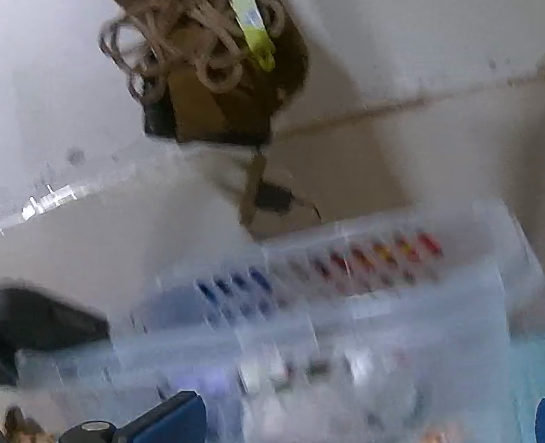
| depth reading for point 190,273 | 40.1cm. |
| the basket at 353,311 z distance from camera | 17.9cm. |
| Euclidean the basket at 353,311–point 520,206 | 104.8cm. |
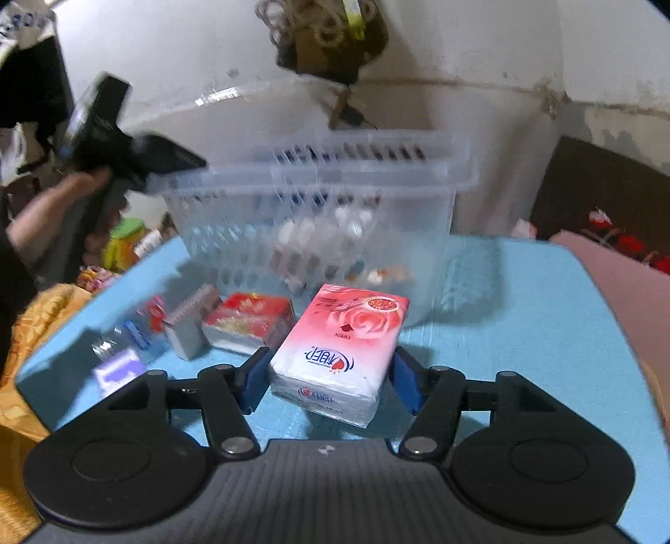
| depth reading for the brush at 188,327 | 21.4cm. |
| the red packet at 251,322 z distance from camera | 21.7cm. |
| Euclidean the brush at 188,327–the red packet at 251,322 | 4.9cm. |
